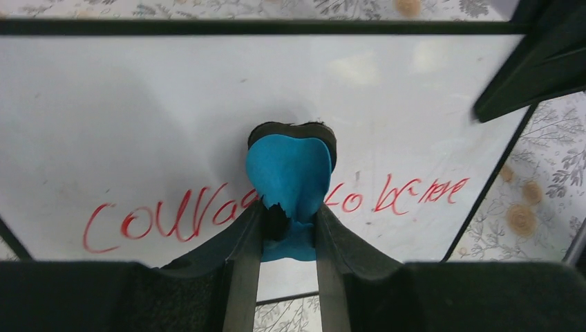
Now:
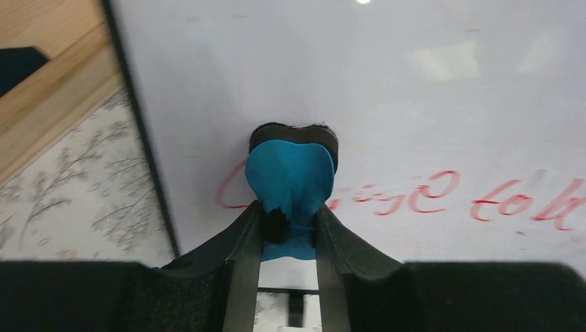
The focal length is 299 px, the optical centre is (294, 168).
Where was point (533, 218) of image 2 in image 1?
[373, 210]
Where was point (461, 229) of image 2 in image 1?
hidden
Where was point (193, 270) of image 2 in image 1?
on the gripper
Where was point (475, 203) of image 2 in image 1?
hidden
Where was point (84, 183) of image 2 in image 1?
out of view
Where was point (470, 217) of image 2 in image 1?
hidden
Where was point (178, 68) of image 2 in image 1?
out of view
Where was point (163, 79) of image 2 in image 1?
out of view
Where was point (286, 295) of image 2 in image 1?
hidden
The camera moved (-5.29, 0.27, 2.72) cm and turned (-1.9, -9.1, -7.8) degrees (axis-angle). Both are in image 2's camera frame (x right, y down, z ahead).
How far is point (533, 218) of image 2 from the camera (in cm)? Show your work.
Same point in image 1: (373, 210)
Lens distortion: small
Corrected for the turn = (373, 210) rotated by (1.9, 9.1, 7.8) degrees = (420, 216)
Parallax in x = 420 - 533 = -113 px
Pixels from centre = 420 - 294 = 126 px
Depth = (focal length × move right - pixels from centre × move ahead) / parallax = (299 × (-5.29) - 126 × 2.72) / (-113) = (-1581.71 - 342.72) / (-113) = -1924.43 / (-113) = 17.0 cm
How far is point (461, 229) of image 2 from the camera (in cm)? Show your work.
Same point in image 1: hidden, so can't triangulate
Depth ≈ 16.8 cm
